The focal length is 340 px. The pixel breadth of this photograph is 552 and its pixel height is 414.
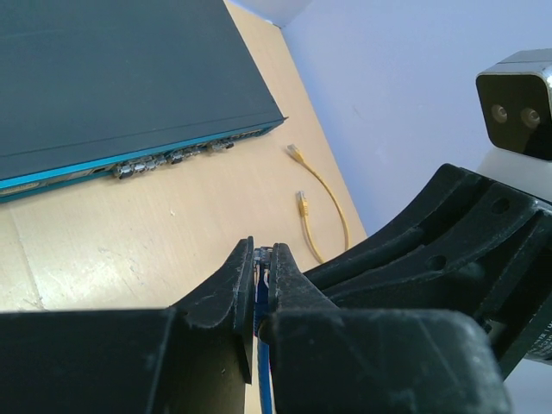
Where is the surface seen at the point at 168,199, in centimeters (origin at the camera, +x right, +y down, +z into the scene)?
(-11.6, -1.3, 35.7)

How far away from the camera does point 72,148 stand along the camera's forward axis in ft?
0.831

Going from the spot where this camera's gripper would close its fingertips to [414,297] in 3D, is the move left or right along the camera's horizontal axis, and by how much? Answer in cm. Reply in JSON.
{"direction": "right", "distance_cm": 6.3}

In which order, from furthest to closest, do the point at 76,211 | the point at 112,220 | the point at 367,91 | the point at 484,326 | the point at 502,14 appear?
the point at 367,91 > the point at 502,14 > the point at 112,220 > the point at 76,211 > the point at 484,326

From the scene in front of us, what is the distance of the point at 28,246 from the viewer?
0.245m

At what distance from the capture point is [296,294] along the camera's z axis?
0.087 m

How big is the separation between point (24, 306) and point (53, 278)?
26 millimetres

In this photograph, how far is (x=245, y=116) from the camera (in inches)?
17.57

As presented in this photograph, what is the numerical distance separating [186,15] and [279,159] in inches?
9.49

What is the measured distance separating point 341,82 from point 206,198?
0.480 metres

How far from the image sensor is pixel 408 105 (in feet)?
2.189

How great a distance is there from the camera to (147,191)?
339 millimetres

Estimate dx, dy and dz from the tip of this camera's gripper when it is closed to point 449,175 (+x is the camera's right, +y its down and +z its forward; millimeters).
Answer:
(89, -34, 13)

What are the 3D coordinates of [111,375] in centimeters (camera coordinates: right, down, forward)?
(-1.5, 1.5, 3.0)

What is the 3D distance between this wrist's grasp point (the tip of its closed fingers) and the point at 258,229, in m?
0.303

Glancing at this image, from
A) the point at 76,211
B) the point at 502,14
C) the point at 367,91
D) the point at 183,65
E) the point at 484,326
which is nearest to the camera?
the point at 484,326

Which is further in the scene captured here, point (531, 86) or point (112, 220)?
point (112, 220)

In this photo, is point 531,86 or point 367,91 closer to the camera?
point 531,86

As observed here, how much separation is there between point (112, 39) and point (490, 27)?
1.974ft

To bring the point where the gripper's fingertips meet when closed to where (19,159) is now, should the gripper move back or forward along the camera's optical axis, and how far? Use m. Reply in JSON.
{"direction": "forward", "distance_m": 0.073}

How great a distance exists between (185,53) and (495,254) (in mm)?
389

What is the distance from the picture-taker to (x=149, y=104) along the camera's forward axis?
327mm

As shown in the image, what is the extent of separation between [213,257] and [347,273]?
24.5 cm

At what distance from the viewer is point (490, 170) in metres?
0.168

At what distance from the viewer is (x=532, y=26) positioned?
54.5 centimetres

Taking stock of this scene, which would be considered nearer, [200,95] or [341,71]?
[200,95]

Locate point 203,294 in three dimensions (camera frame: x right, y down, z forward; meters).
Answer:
(-0.020, 0.022, 0.088)
